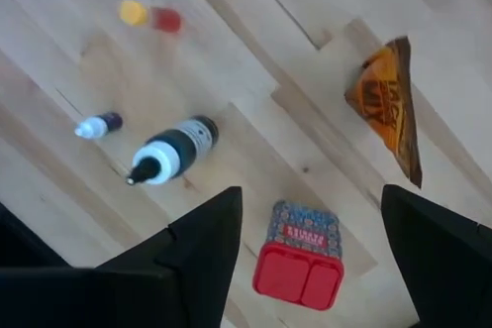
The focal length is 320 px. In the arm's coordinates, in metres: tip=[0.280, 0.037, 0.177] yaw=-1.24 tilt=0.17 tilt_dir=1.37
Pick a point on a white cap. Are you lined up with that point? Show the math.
White cap: pixel (91, 129)
Spot straight below the gripper: (333, 112)
Error right in the picture ≈ -0.202 m
Error up in the picture ≈ -0.011 m
Picture right, in the arm's axes = (cos(yaw), sin(yaw)) = (cos(-1.24), sin(-1.24)) = (0.325, -0.946)
Picture up, in the arm's axes = (-sin(yaw), cos(yaw)) = (0.946, 0.325)
Move = error right × picture right + error up × picture up = -0.202 × (0.325, -0.946) + (-0.011) × (0.946, 0.325) = (-0.076, 0.188) m
Goal = tip + move = (0.280, 0.037) + (-0.076, 0.188) = (0.204, 0.225) m
Length of the move = √((-0.076)² + 0.188²) = 0.203 m
Lined up (within 0.02 m)? 0.203 ≥ 0.02, so no
